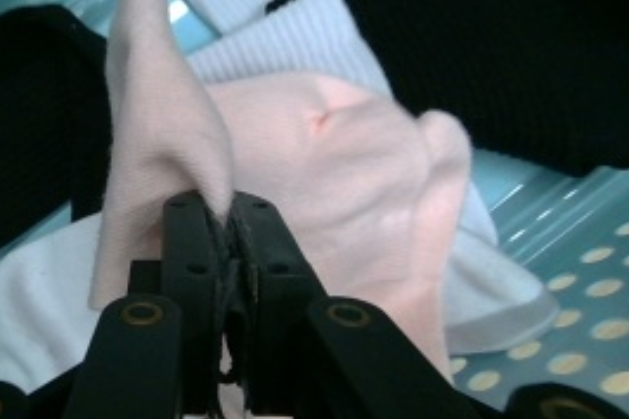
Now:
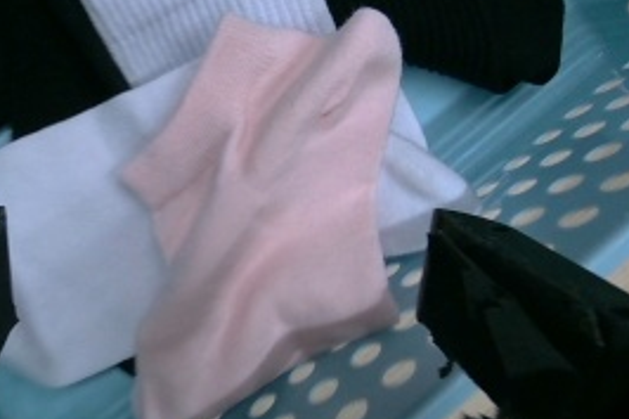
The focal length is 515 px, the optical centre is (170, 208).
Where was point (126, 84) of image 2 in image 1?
hidden
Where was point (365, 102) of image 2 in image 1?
[432, 201]
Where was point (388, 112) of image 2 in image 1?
[457, 209]
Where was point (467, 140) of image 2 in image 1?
[538, 223]
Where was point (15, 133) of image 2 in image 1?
[75, 212]
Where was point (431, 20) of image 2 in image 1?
[502, 106]
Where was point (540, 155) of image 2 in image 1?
[624, 250]
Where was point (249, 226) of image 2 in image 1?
hidden
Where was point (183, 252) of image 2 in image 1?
hidden
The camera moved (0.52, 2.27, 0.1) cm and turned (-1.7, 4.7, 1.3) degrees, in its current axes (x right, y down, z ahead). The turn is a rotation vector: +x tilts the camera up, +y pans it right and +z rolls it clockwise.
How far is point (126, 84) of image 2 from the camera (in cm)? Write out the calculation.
Same point in image 1: hidden, so can't triangulate
Depth by eye ~ 17.4 cm
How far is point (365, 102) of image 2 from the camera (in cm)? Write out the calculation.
Same point in image 1: (432, 201)
Lens distortion: small
With the camera's turn undone = (432, 201) rotated by (1.7, -4.7, -1.3) degrees = (381, 181)
Parallax in y = 181 - 102 = 79 px
Pixels from centre = 181 - 208 = -27 px
Depth = (focal length * move down - pixels from centre * move ahead) / parallax = (515 * 2.27 - (-27) * 0.1) / 79 = (1169.05 - (-2.7)) / 79 = 1171.75 / 79 = 14.8 cm
